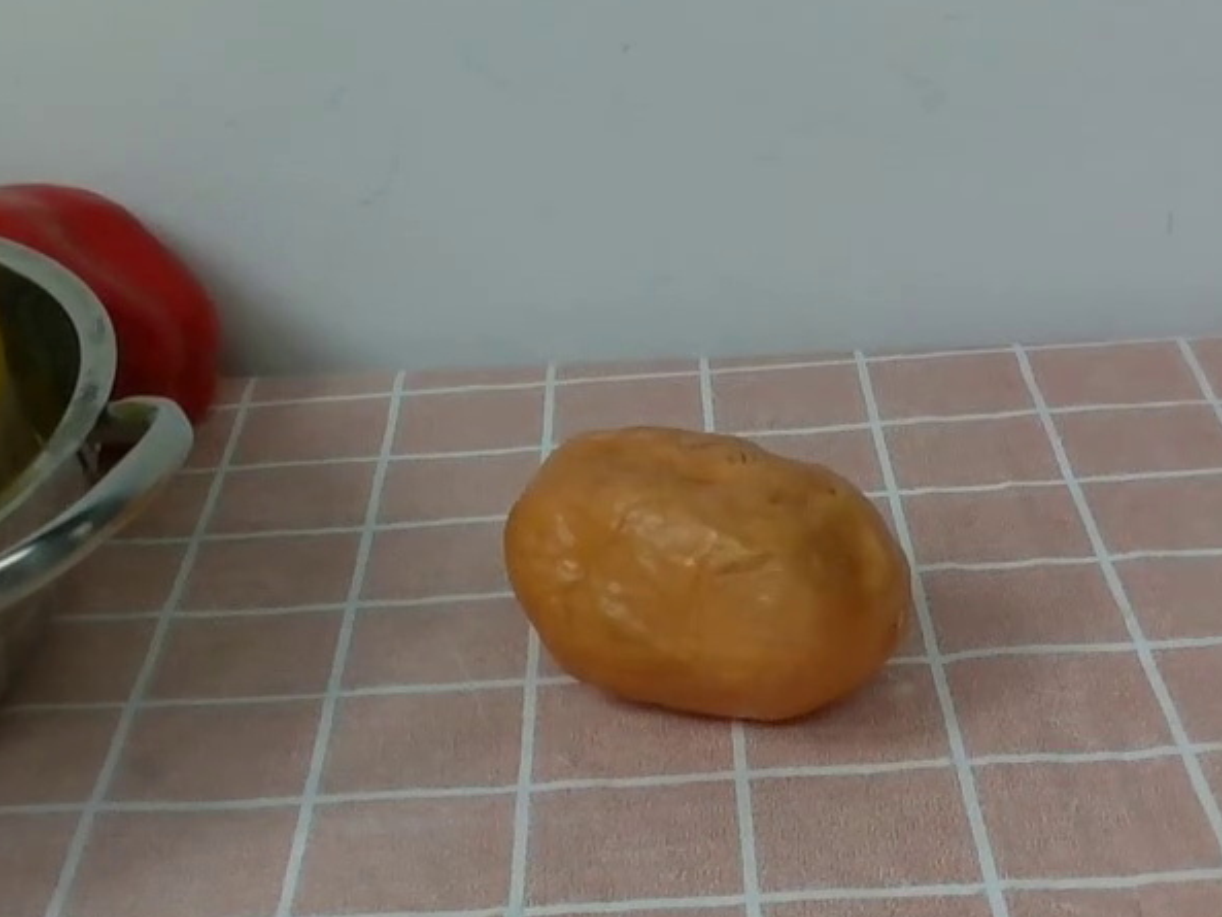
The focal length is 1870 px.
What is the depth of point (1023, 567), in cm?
46.1
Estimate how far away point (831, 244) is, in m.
0.560
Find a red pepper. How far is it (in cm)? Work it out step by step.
Location: (54, 217)
Endpoints: (16, 185), (214, 396)
Span in the image = sqrt((214 - 16)**2 + (396 - 185)**2) = 289 px
Physical span ~ 8.1 cm
Distance from the camera = focal length * physical span / span in the image = 1870 * 8.1 / 289 = 52.4 cm
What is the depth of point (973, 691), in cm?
41.8
